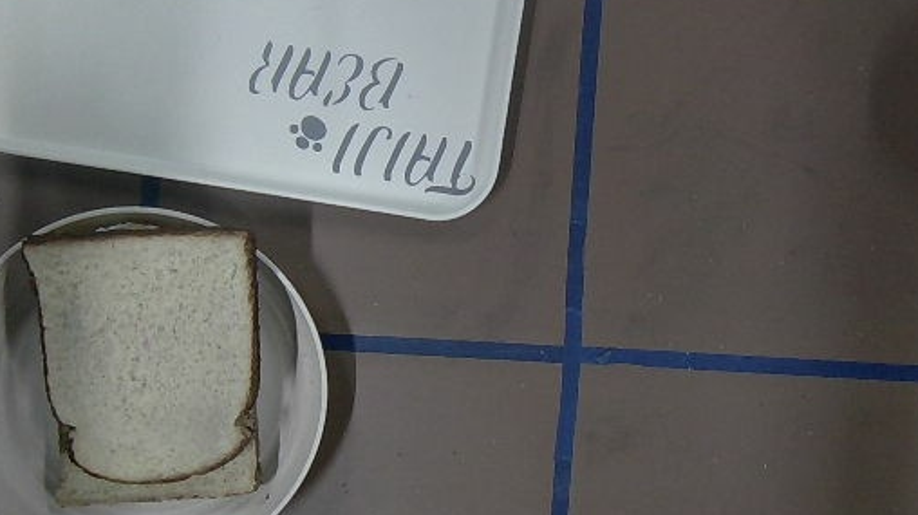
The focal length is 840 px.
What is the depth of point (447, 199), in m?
0.477
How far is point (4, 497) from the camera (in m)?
0.469
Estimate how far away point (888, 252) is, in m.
0.485
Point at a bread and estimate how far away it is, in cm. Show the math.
Pixel: (145, 309)
Opposite edges: (137, 230), (153, 497)
Size in pixels = √((153 - 137)² + (497 - 230)²) = 267 px
Actual size ≈ 14.4 cm
Depth = focal length · actual size / size in pixels = 840 · 14.4 / 267 = 45.3 cm
